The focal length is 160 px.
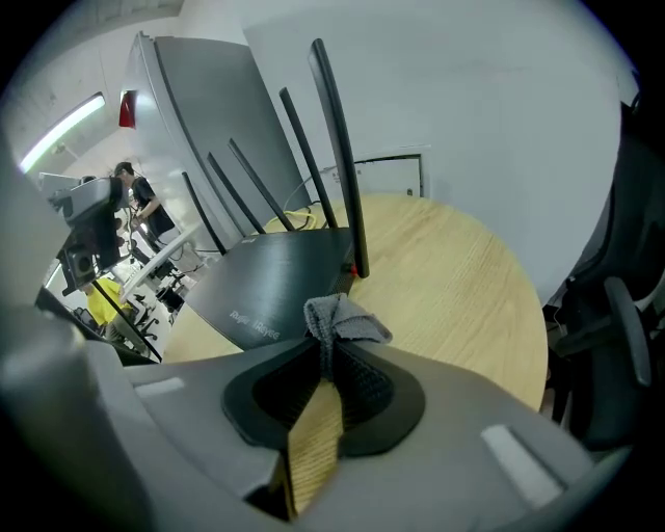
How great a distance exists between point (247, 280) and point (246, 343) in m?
0.08

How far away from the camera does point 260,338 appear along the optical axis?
4.27 inches

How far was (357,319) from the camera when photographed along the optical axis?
106mm

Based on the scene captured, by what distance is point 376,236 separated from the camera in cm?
23.5

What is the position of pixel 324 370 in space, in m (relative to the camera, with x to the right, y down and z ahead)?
(-0.004, 0.078, 0.099)

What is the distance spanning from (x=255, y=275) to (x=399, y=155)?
38.1cm

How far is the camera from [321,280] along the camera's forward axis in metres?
0.14

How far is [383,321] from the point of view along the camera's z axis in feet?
0.43

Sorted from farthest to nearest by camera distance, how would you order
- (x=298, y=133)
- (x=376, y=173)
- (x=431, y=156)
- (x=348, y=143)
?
(x=376, y=173) > (x=431, y=156) > (x=298, y=133) > (x=348, y=143)

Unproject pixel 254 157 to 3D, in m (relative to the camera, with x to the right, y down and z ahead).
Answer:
(-0.285, -0.388, 0.486)

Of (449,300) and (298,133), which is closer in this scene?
(449,300)

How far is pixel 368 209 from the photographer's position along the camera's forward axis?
31.7cm

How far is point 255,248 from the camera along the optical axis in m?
0.23

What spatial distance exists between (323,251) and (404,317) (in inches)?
4.06

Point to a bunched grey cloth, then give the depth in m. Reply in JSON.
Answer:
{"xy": [345, 323], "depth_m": 0.103}

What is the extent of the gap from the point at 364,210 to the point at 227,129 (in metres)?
0.53

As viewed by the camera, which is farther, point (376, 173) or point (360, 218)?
point (376, 173)

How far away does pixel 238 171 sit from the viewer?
439 mm
